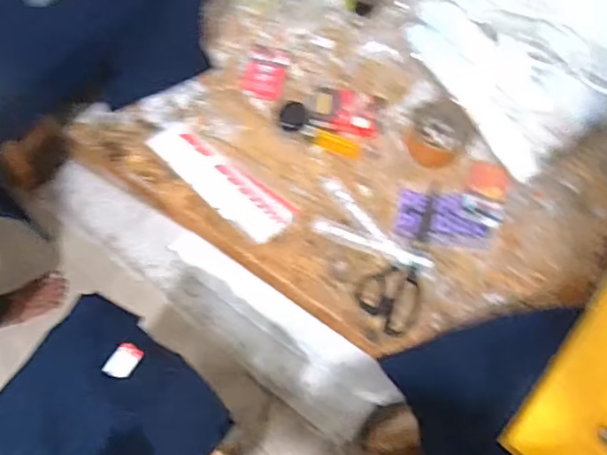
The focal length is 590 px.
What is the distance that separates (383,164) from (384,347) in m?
0.265

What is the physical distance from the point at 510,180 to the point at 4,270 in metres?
1.197

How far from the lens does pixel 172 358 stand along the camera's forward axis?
34.95 inches

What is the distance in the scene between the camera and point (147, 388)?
86.9cm

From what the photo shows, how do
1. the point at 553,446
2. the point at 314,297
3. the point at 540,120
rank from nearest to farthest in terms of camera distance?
the point at 553,446 → the point at 314,297 → the point at 540,120

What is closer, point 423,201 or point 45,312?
point 423,201

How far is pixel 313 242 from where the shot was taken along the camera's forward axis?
779mm

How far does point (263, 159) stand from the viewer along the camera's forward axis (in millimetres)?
821

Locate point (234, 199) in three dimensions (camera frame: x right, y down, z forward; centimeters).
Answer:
(-9.4, -3.8, 79.1)

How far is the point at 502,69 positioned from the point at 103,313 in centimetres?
68.9

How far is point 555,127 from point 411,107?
0.198 metres

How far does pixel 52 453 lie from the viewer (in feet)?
2.695

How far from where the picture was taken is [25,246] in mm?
1435

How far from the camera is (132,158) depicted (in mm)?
803

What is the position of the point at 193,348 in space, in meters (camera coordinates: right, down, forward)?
(-0.272, 0.295, 1.424)

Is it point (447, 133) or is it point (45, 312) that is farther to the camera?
point (45, 312)

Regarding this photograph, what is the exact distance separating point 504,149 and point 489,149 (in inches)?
0.80

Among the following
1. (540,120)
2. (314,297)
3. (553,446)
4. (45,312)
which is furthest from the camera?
(45,312)

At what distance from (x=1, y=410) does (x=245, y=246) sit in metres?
0.434

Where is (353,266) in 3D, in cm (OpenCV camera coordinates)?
(6.3, 5.0, 77.2)

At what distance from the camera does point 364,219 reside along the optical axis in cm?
80.3

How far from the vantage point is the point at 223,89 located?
85.5 cm

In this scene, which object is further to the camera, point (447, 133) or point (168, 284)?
point (168, 284)
